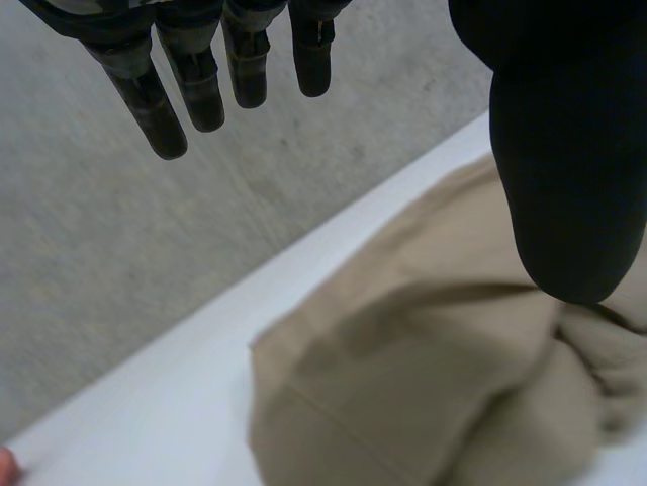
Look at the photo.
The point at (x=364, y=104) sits seventy-one centimetres from the camera.
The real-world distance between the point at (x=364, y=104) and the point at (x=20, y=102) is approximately fifty-one centimetres.
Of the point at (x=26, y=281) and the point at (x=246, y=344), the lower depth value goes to the point at (x=246, y=344).
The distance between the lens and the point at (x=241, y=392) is thirty-two centimetres.
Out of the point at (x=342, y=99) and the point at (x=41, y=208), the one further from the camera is the point at (x=342, y=99).
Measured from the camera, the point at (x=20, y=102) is fifty-one centimetres away.
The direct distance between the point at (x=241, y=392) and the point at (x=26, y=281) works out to forty centimetres.
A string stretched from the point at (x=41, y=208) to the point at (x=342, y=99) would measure forty-nine centimetres.
